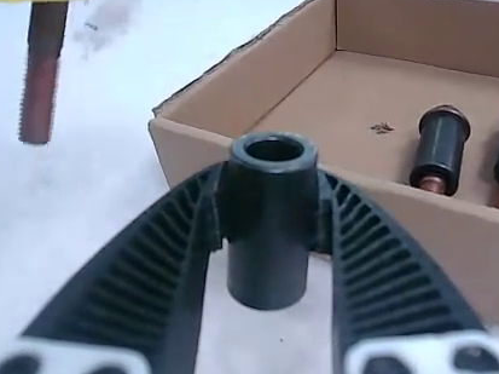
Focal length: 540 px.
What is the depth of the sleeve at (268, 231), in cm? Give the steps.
Physical size ~ 4.0 cm
Edges: (268, 133), (268, 310)
Size in pixels = 310 - 133 = 177 px
Depth = focal length * physical size / size in pixels = 540 * 4.0 / 177 = 12.2 cm
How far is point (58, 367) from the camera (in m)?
0.072
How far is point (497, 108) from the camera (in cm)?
25.9
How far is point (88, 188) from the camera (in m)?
0.275
